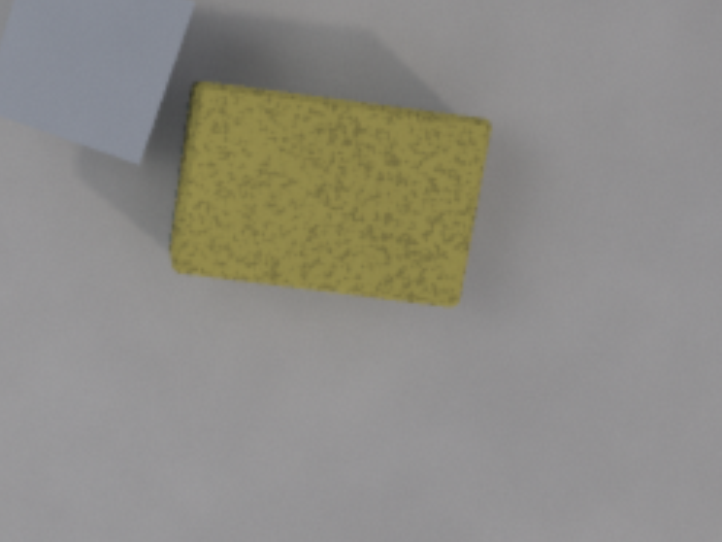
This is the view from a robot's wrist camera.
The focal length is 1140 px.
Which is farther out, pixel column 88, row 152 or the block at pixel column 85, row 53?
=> Pixel column 88, row 152.
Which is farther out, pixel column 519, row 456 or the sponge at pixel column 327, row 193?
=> Pixel column 519, row 456.
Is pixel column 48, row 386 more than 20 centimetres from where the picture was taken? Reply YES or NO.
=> YES.
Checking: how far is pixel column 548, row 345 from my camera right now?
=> 39.0 centimetres.
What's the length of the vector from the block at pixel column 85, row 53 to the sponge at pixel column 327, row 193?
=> 8.0 centimetres.
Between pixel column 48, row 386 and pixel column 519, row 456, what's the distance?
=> 15.8 centimetres.
